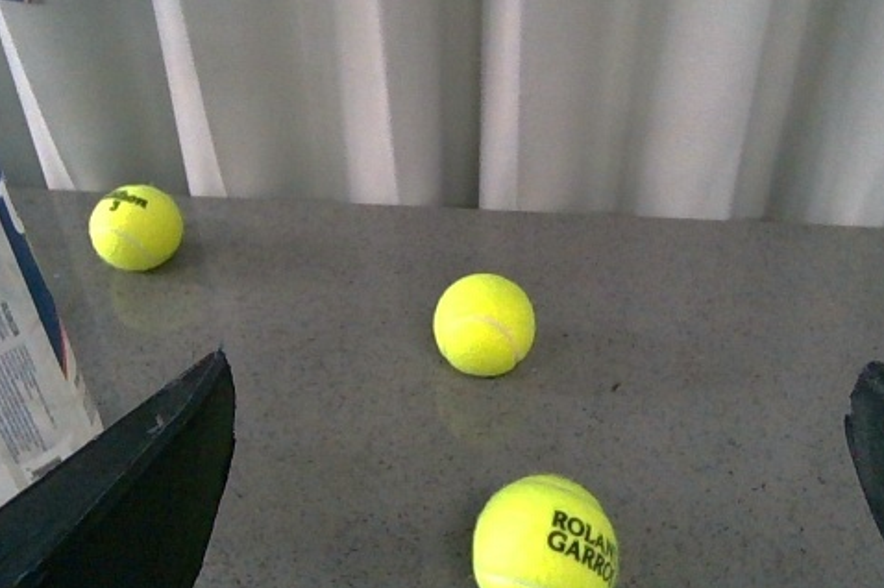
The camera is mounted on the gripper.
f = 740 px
How far from the tips of my gripper is the tennis ball at 544,540? A rough figure will do.
About 25cm
